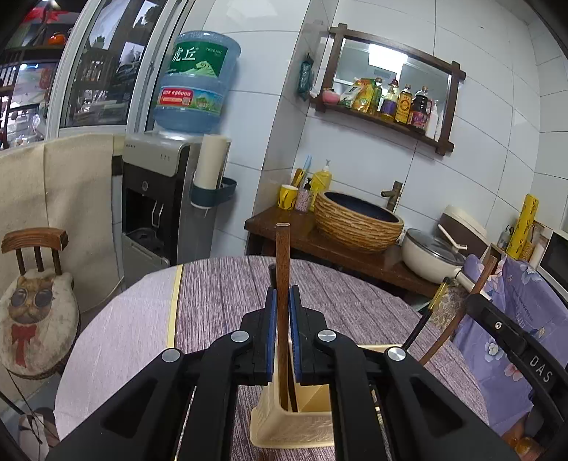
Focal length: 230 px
(1) The spot at pixel <166, 192> or the round table @ <223, 301>, which one's closer?
Solution: the round table @ <223, 301>
(2) What distance is the spot at pixel <294, 145> from the camera at? Don't use digits.
Solution: one hundred six centimetres
(3) Tell me the distance from the viewpoint to the spot at pixel <426, 246>. Don't use digits.
Solution: sixty-eight centimetres
(4) What distance is the spot at pixel <315, 396> from the camera at? Don't use digits.
Solution: nineteen centimetres
(5) Q: distance between the round table @ <223, 301> and the spot at pixel <294, 145>? Don't use digits.
Solution: eighty-seven centimetres
(6) the spot at pixel <457, 203> or the spot at pixel <458, 294> nearer to camera
Solution: the spot at pixel <458, 294>
(7) Please determine how far apart the spot at pixel <458, 294> and the spot at pixel <219, 110> are. Don't use digits.
Solution: one hundred thirteen centimetres
(8) Tell me how far into the scene the spot at pixel <219, 110> sits, measured from the camera. Don't use digits.
Solution: seventy-one centimetres
